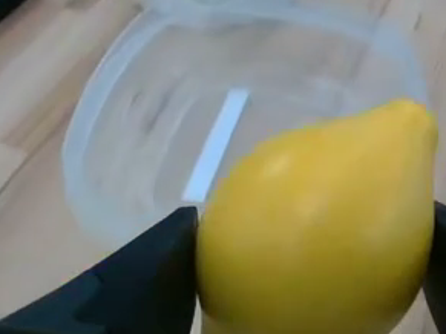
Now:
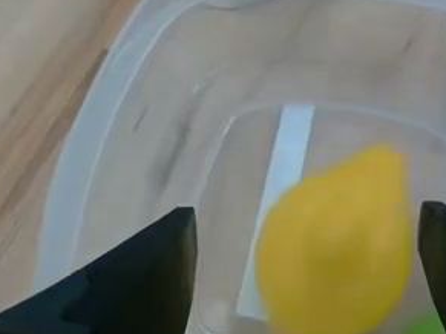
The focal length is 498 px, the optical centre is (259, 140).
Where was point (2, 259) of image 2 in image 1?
[42, 166]
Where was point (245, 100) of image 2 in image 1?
[207, 86]
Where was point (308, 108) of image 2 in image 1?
[245, 92]
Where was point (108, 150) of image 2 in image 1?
[113, 92]
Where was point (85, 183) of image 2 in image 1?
[98, 105]
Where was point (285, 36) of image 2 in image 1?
[239, 51]
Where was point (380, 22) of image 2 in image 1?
[304, 45]
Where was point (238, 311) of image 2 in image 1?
[184, 199]
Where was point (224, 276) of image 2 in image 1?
[178, 180]
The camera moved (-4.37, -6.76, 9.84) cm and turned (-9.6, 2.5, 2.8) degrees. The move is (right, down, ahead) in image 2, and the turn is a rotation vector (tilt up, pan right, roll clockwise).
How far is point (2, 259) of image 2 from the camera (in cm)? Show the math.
In image 1: (42, 166)
Lens distortion: small
Corrected for the turn = (42, 166) rotated by (9.6, -2.5, -2.8) degrees = (14, 93)
Shift in y = 93 − 259 = -166 px
Pixels from centre = 93 − 140 = -47 px
Depth = (focal length × move down − pixels from centre × move ahead) / shift = (498 × (-6.76) − (-47) × 9.84) / (-166) = (-3366.48 − (-462.48)) / (-166) = -2904 / (-166) = 17.5 cm
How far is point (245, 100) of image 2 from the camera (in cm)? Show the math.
In image 1: (207, 86)
Lens distortion: small
Corrected for the turn = (207, 86) rotated by (9.6, -2.5, -2.8) degrees = (178, 2)
Shift in y = 2 − 100 = -98 px
Pixels from centre = 2 − 140 = -138 px
Depth = (focal length × move down − pixels from centre × move ahead) / shift = (498 × (-6.76) − (-138) × 9.84) / (-98) = (-3366.48 − (-1357.92)) / (-98) = -2008.56 / (-98) = 20.5 cm
